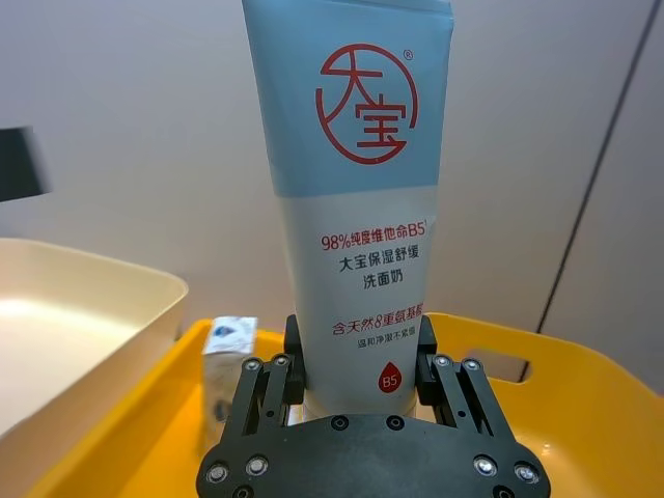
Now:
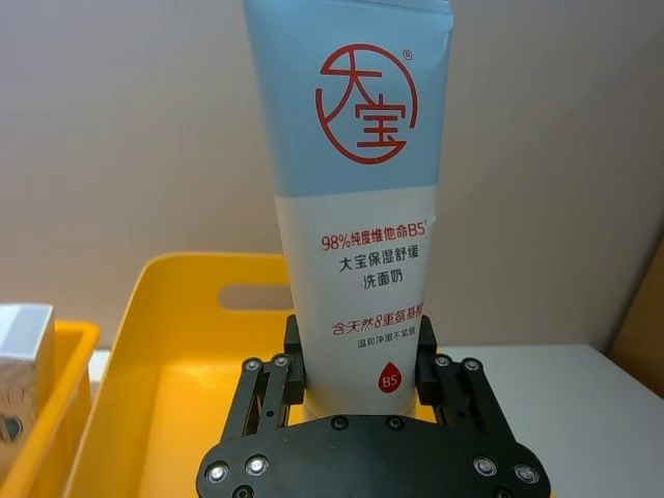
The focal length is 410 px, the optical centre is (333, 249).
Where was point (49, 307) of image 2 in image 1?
hidden
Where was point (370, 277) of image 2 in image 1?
moved
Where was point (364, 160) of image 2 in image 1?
moved
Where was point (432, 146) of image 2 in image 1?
moved
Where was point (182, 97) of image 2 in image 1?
[462, 188]
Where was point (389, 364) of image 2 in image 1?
moved
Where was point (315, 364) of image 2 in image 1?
moved
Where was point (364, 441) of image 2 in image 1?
on the gripper
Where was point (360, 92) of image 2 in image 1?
moved
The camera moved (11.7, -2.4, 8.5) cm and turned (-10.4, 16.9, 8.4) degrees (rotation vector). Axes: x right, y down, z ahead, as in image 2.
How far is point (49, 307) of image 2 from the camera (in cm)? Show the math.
Match in image 1: hidden, so can't triangulate
Depth ~ 27.8 cm
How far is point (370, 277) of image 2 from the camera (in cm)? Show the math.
Match in image 1: it moved, so can't triangulate
Depth ~ 14.3 cm
